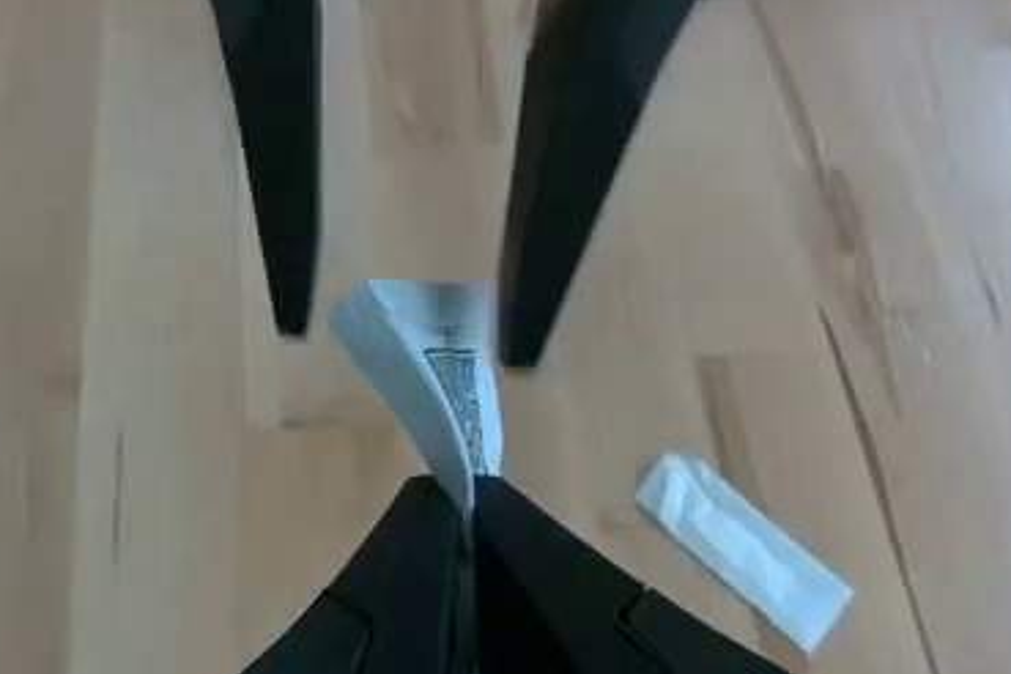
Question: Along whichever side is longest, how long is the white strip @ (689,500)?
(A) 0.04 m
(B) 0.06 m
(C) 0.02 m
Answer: (B)

